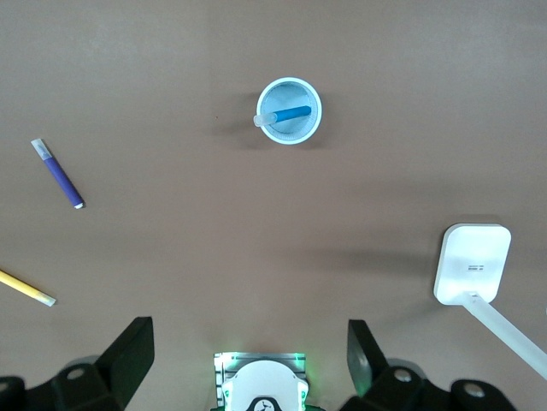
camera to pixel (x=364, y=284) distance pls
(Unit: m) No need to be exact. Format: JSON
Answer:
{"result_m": 0.66}
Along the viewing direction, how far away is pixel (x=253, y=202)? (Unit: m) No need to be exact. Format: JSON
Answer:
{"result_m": 0.60}
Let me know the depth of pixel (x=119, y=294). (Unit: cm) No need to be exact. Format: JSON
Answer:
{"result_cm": 66}
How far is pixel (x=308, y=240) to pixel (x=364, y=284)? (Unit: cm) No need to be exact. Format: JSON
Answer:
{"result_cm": 15}
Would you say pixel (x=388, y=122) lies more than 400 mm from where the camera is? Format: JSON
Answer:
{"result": true}
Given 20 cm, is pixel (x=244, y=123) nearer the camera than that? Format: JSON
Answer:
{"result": false}
